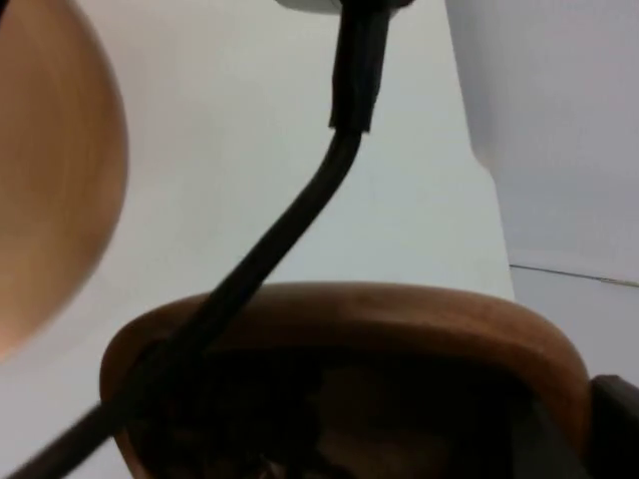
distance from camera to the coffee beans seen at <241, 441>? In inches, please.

5 inches

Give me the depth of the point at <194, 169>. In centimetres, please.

36 centimetres

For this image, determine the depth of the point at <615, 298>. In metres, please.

0.61 metres

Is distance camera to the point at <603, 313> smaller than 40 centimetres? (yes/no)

No

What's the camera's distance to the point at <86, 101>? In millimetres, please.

209 millimetres

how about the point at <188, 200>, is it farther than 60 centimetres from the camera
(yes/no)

No

